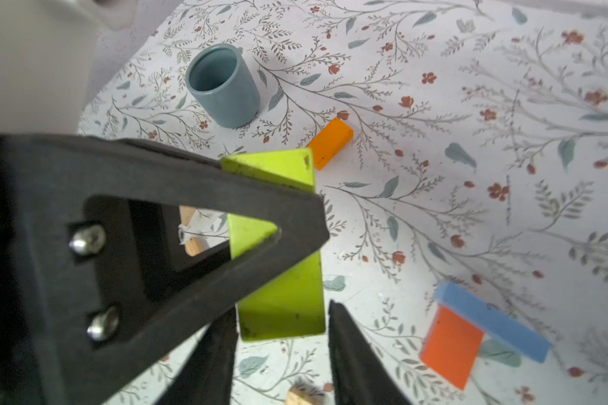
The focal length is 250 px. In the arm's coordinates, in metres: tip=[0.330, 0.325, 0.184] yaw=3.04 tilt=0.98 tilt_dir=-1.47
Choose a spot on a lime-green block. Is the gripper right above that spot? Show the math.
Lime-green block: at (284, 310)
Where the gripper would land: (280, 317)
Gap right in the image: about 0.005 m
Gap up in the image: about 0.002 m
Image right, in the arm's axes = (cos(yaw), sin(yaw)) = (cos(3.04), sin(3.04)) = (-0.995, 0.101)
Image up, in the arm's axes = (-sin(yaw), cos(yaw)) = (-0.101, -0.995)
Move = gap right * image right + gap up * image up = 0.005 * (-0.995, 0.101) + 0.002 * (-0.101, -0.995) = (-0.005, -0.001) m
Goal = tip + move = (0.330, 0.325) + (-0.005, -0.001) = (0.325, 0.324) m
Length of the move = sqrt((-0.005)^2 + (-0.001)^2) = 0.005 m
Lined up (within 0.02 m)? 0.005 < 0.02, so yes
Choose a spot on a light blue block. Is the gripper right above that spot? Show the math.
Light blue block: at (526, 343)
Where the gripper would land: (280, 317)
Gap right in the image: about 0.127 m
Gap up in the image: about -0.016 m
Image right, in the arm's axes = (cos(yaw), sin(yaw)) = (cos(3.04), sin(3.04)) = (-0.995, 0.101)
Image up, in the arm's axes = (-sin(yaw), cos(yaw)) = (-0.101, -0.995)
Move = gap right * image right + gap up * image up = 0.127 * (-0.995, 0.101) + (-0.016) * (-0.101, -0.995) = (-0.125, 0.029) m
Goal = tip + move = (0.330, 0.325) + (-0.125, 0.029) = (0.205, 0.354) m
Length of the move = sqrt((-0.125)^2 + 0.029^2) = 0.128 m
Lined up (within 0.02 m)? 0.128 >= 0.02, so no
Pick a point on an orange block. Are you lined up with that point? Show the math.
Orange block: at (449, 352)
Where the gripper would land: (280, 317)
Gap right in the image: about 0.087 m
Gap up in the image: about -0.024 m
Image right, in the arm's axes = (cos(yaw), sin(yaw)) = (cos(3.04), sin(3.04)) = (-0.995, 0.101)
Image up, in the arm's axes = (-sin(yaw), cos(yaw)) = (-0.101, -0.995)
Move = gap right * image right + gap up * image up = 0.087 * (-0.995, 0.101) + (-0.024) * (-0.101, -0.995) = (-0.084, 0.033) m
Goal = tip + move = (0.330, 0.325) + (-0.084, 0.033) = (0.246, 0.358) m
Length of the move = sqrt((-0.084)^2 + 0.033^2) = 0.090 m
Lined up (within 0.02 m)? 0.090 >= 0.02, so no
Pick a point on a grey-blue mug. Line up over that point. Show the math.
Grey-blue mug: at (236, 107)
Where the gripper would land: (280, 317)
Gap right in the image: about -0.093 m
Gap up in the image: about 0.218 m
Image right, in the arm's axes = (cos(yaw), sin(yaw)) = (cos(3.04), sin(3.04)) = (-0.995, 0.101)
Image up, in the arm's axes = (-sin(yaw), cos(yaw)) = (-0.101, -0.995)
Move = gap right * image right + gap up * image up = -0.093 * (-0.995, 0.101) + 0.218 * (-0.101, -0.995) = (0.071, -0.226) m
Goal = tip + move = (0.330, 0.325) + (0.071, -0.226) = (0.401, 0.099) m
Length of the move = sqrt(0.071^2 + (-0.226)^2) = 0.237 m
Lined up before moving (within 0.02 m)? 0.237 >= 0.02, so no
